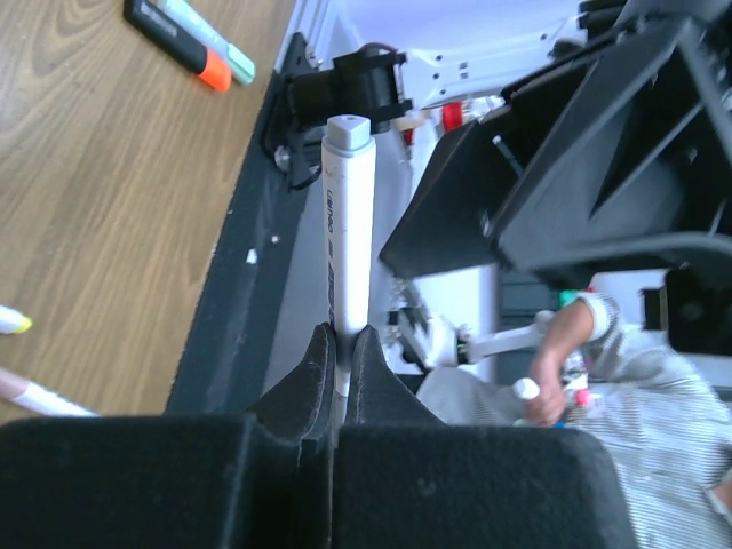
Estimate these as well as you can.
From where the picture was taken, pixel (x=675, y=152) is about 14.2 centimeters away.
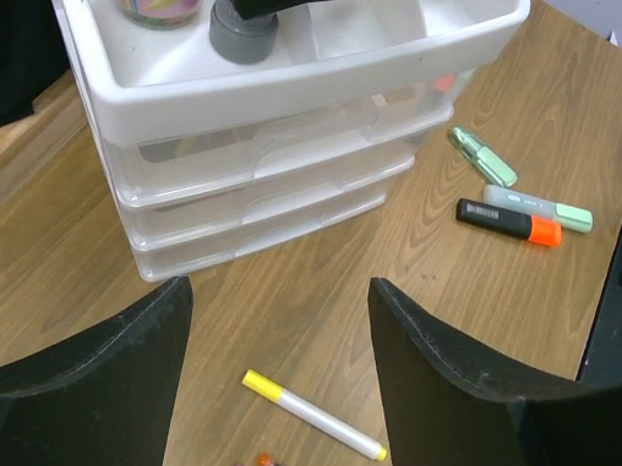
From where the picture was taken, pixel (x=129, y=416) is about 9.6 centimeters away.
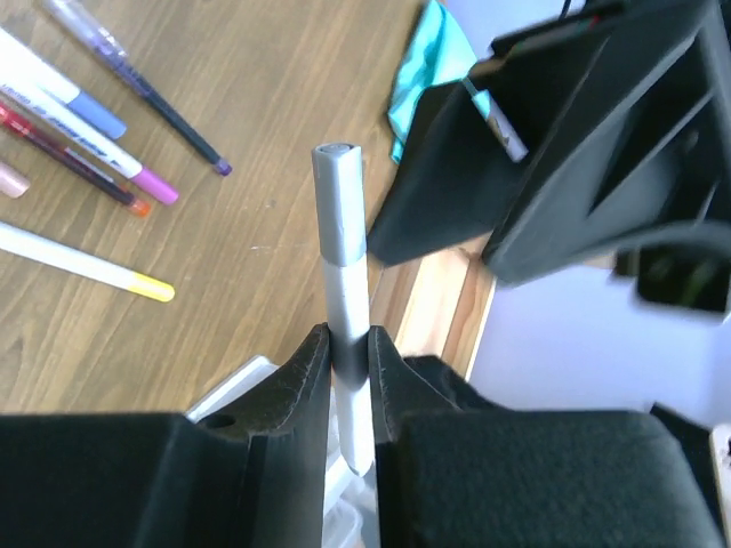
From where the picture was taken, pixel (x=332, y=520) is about 25.2 centimeters away.
